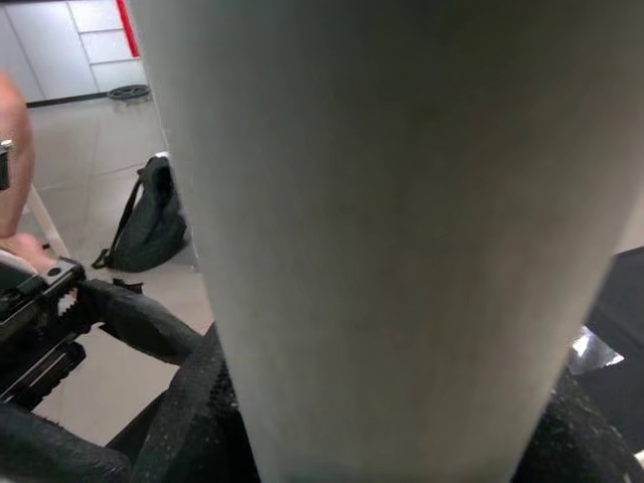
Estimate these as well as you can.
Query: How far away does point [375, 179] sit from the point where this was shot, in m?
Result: 0.041 m or so.
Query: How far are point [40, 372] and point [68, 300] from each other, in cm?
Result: Estimated: 3.2 cm.
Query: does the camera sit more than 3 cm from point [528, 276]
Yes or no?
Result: yes
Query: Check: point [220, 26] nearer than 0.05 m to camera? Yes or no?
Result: yes
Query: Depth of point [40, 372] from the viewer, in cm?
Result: About 16.9 cm from the camera.
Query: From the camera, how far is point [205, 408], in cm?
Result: About 6.2 cm.
